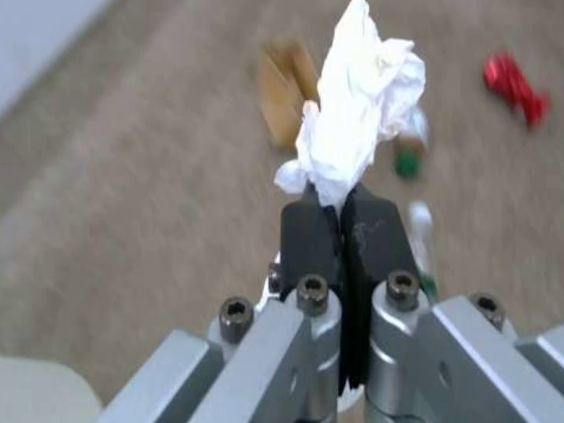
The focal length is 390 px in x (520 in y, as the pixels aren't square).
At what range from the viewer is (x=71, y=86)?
81.1 centimetres

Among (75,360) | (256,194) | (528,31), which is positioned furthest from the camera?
(528,31)

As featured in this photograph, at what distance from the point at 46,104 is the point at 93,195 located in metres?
0.223

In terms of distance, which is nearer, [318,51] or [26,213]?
[26,213]

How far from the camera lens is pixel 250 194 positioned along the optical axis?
67.5 cm

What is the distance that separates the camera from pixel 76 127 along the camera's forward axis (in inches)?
30.10

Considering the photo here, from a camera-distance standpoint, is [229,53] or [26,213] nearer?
[26,213]

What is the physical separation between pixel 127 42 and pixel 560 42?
0.934m

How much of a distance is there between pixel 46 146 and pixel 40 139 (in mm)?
22

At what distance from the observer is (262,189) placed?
0.677m

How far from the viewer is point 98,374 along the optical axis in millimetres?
567

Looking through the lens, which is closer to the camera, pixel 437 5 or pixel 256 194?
pixel 256 194

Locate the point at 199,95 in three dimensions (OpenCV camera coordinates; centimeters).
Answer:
(-16.7, -17.8, 77.9)

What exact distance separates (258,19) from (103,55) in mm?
347

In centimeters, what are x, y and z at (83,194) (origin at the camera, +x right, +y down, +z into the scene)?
(-35.5, -2.4, 69.8)

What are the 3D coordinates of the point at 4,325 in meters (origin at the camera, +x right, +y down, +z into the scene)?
(-0.428, 0.132, 0.608)

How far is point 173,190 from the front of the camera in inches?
27.12

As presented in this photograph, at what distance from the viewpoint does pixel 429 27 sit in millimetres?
820

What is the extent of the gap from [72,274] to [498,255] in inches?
26.91

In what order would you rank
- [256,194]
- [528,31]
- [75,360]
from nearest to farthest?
1. [75,360]
2. [256,194]
3. [528,31]

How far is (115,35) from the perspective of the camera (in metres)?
0.869

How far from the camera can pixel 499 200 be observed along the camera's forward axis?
63.1cm

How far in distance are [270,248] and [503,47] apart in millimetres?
591
